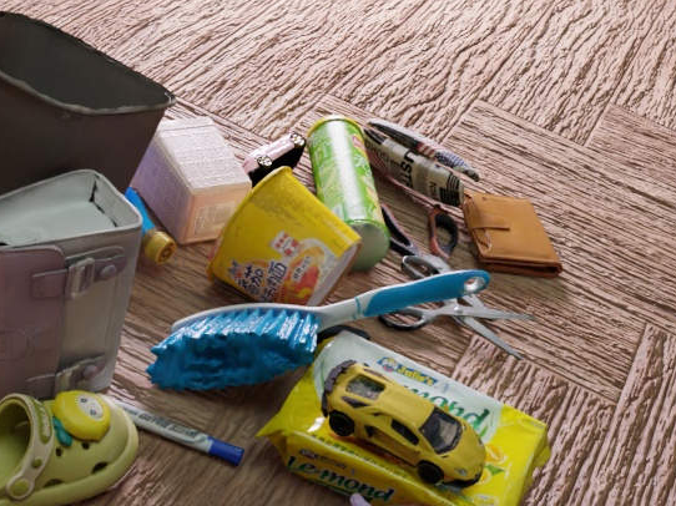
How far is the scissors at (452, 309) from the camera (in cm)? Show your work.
Opposite edges: (379, 321), (522, 355)
Real size across the line of sight ≈ 15.7 cm
Size in the image = sqrt((522 - 379)^2 + (355 - 321)^2) = 147 px
Focal length ≈ 1140 px
Distance from the camera = focal length * real size / size in the image = 1140 * 15.7 / 147 = 121.8 cm
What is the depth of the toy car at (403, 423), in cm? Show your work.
Opposite edges: (323, 384), (484, 470)
Real size across the line of sight ≈ 15.6 cm
Size in the image = sqrt((484 - 323)^2 + (470 - 384)^2) = 183 px
Distance from the camera = focal length * real size / size in the image = 1140 * 15.6 / 183 = 97.2 cm
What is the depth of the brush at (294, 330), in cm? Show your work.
Opposite edges: (159, 343), (474, 293)
Real size across the line of sight ≈ 29.4 cm
Size in the image = sqrt((474 - 159)^2 + (343 - 293)^2) = 319 px
Distance from the camera = focal length * real size / size in the image = 1140 * 29.4 / 319 = 105.1 cm
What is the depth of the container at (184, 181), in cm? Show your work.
Opposite edges: (157, 127), (227, 222)
Real size across the line of sight ≈ 12.8 cm
Size in the image = sqrt((227 - 157)^2 + (222 - 127)^2) = 118 px
Distance from the camera = focal length * real size / size in the image = 1140 * 12.8 / 118 = 123.7 cm
